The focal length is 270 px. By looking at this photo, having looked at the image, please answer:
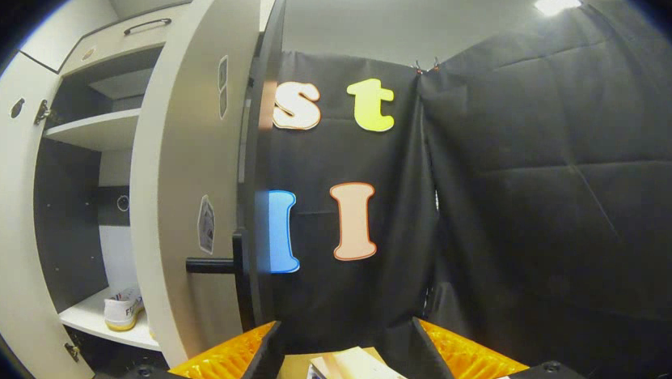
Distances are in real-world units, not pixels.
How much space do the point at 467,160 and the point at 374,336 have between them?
0.856 meters

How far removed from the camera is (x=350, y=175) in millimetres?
957

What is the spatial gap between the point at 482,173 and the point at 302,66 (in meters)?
0.887

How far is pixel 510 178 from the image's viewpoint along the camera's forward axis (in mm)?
628

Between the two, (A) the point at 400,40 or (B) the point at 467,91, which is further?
(A) the point at 400,40

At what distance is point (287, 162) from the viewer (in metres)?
0.875

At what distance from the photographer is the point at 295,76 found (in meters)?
1.002

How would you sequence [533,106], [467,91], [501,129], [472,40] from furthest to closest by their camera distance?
[472,40], [467,91], [501,129], [533,106]

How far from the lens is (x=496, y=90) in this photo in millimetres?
683

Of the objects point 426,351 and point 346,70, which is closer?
point 426,351

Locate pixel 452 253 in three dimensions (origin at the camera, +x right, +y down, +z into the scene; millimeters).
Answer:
(423, 256, 839)

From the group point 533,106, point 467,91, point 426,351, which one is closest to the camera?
point 426,351

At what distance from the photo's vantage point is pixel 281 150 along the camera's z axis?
2.880ft

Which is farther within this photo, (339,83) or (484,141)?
(339,83)

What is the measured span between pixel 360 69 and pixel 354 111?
0.977ft

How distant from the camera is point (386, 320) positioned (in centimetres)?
88.1

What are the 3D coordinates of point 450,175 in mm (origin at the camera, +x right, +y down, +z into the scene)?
(429, -68, 902)

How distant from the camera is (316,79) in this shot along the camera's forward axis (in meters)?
1.031

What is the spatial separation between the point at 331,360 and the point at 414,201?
0.731 m

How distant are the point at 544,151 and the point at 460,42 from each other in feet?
3.491

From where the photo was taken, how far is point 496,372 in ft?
0.204

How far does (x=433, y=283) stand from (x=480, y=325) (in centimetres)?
29.3

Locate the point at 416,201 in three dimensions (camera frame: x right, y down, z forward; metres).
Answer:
(0.325, 0.049, 1.003)
